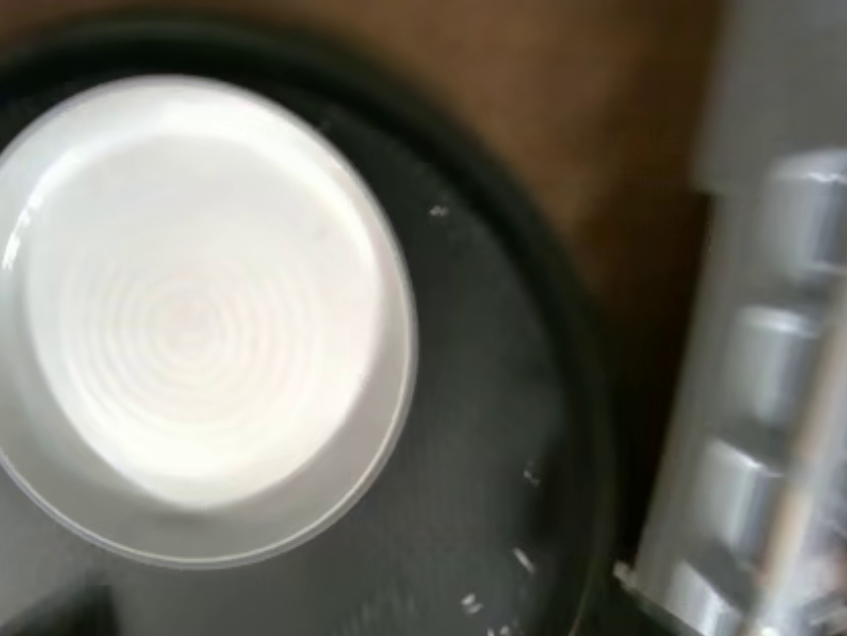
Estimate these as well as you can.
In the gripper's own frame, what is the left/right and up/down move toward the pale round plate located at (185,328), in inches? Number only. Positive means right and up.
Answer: (-2.6, -1.1)
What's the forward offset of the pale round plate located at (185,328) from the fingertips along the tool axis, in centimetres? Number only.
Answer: 18.3
